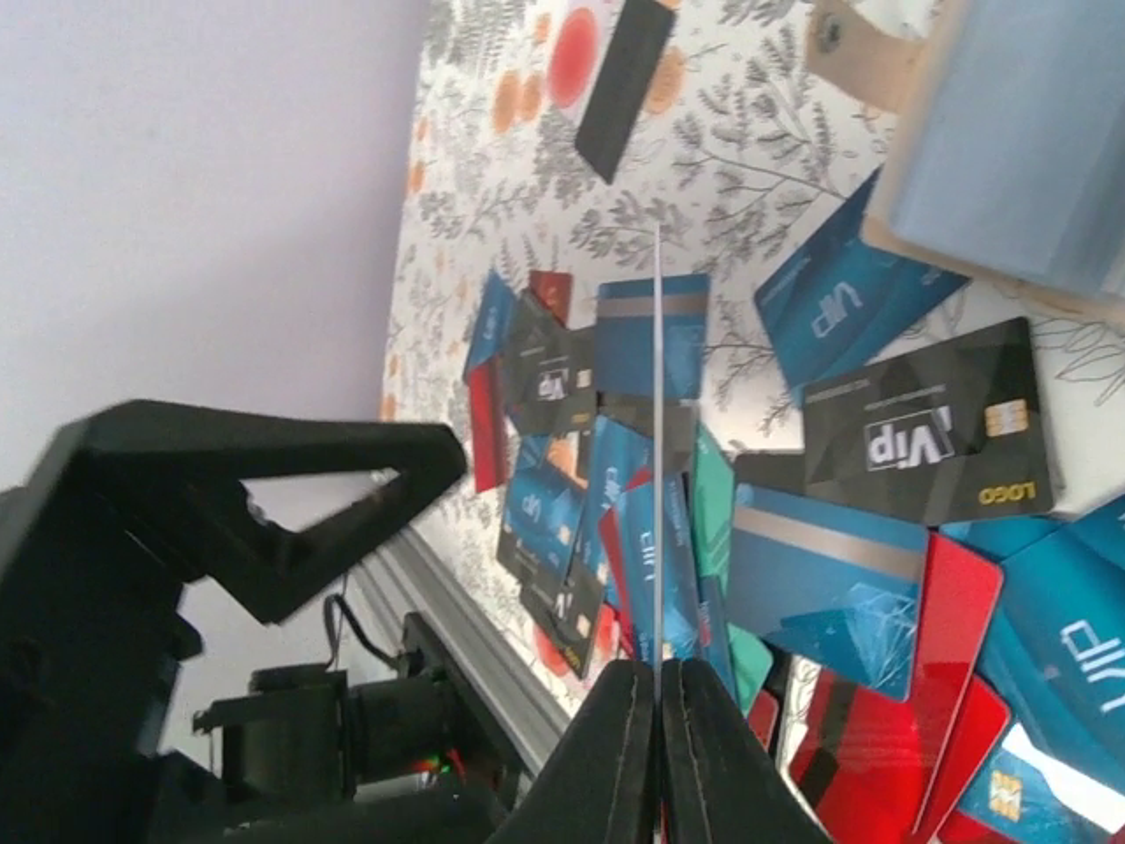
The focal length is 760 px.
Question: Looking at the picture, what's the actual width of the blue chip card at (828, 558)?
Answer: Roughly 0.053 meters.

Question: Seen from the camera, which is farther off, the blue chip card at (828, 558) or the red card at (983, 716)?
Answer: The blue chip card.

